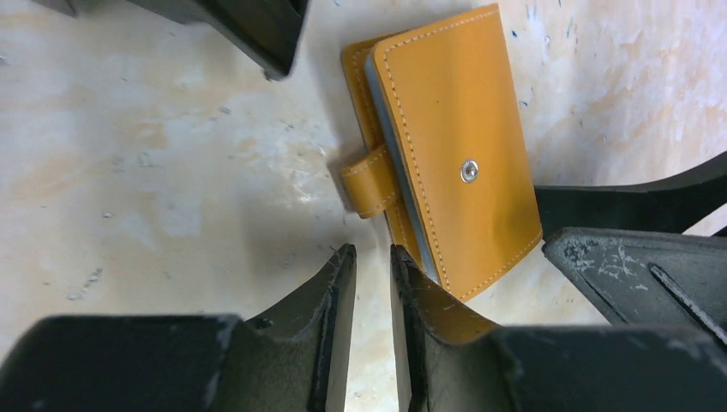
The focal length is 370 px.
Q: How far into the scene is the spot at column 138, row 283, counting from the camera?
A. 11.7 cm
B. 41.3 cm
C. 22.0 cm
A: A
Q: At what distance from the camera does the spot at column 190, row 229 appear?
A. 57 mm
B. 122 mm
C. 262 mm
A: B
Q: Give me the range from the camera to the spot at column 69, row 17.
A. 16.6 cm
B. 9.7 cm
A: B
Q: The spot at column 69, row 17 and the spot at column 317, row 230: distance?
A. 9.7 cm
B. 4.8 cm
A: A
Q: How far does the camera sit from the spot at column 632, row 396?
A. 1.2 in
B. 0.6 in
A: A
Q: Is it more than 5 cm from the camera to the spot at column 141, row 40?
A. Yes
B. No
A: A
